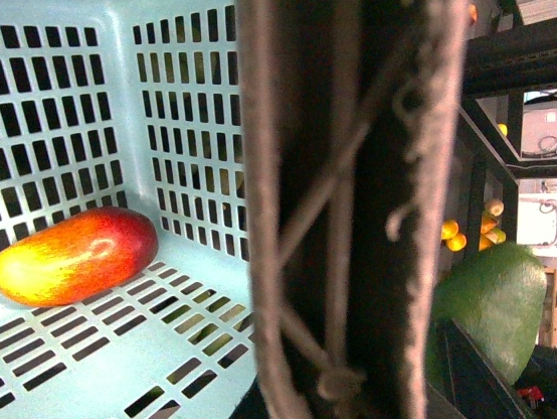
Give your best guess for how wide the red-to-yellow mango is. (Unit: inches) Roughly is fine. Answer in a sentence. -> To fit around the red-to-yellow mango, the fingers should spread 2 inches.
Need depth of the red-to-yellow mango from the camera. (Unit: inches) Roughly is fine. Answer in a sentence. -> Measured from the camera, the red-to-yellow mango is 11 inches away.
